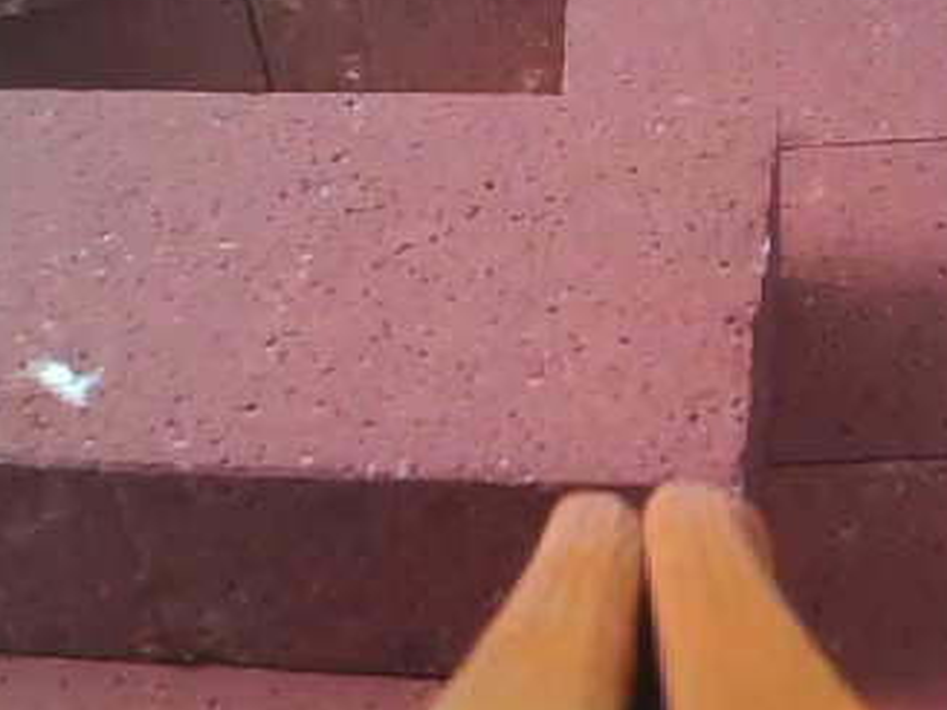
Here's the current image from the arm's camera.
Is the chipped brick at 259,294 within 5 centimetres of the gripper's line of approach?
Answer: no
Distance from the jaw tips to the chipped brick at 259,294 along the approach axis (cm)?
Answer: Along the gripper's pointing direction, the chipped brick at 259,294 lies ahead of the fingertips by 14.4 centimetres.
